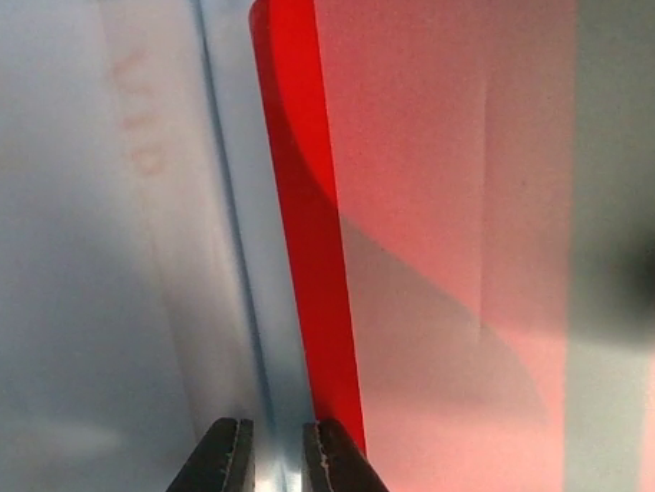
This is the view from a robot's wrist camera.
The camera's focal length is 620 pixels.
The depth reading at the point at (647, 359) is 9.4 cm.
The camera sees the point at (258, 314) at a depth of 8.8 cm.
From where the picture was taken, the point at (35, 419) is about 8.3 cm away.
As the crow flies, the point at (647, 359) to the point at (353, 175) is 5.1 cm.
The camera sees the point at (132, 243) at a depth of 8.0 cm.
